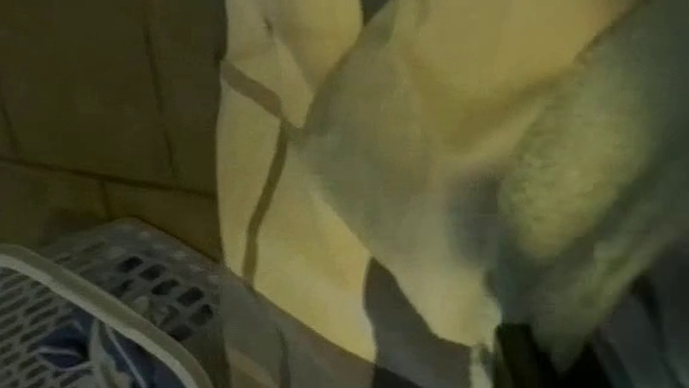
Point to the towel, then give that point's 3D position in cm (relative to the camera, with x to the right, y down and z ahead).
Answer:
(634, 182), at (5.4, -0.2, 16.1)

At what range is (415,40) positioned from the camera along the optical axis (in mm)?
238

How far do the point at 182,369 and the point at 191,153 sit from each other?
39.2 centimetres

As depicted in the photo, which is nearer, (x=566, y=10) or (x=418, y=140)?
(x=566, y=10)

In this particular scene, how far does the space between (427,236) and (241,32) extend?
0.493 feet

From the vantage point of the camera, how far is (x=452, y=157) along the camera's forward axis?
0.742 feet

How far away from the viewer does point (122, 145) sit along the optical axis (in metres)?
1.451

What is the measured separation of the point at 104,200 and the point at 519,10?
1.399 metres

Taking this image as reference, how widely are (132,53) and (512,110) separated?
120.9cm

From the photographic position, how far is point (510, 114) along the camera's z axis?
0.210 metres

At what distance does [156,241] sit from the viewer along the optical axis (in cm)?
144.5

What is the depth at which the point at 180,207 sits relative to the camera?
1460mm

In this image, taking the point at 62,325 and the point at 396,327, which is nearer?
the point at 396,327

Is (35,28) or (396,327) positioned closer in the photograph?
(396,327)

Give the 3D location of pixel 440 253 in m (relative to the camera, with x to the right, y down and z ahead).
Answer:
(0.026, 0.016, 0.233)

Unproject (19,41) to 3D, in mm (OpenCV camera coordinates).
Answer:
(-510, -237, 1440)

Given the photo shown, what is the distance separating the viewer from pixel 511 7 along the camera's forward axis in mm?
210

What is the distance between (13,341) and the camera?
135.7cm
